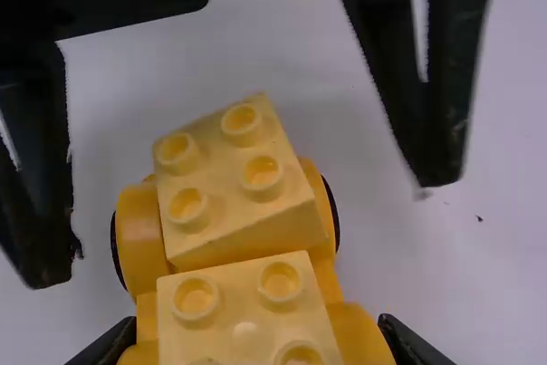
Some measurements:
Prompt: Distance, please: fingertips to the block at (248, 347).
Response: Close to 3.4 centimetres.

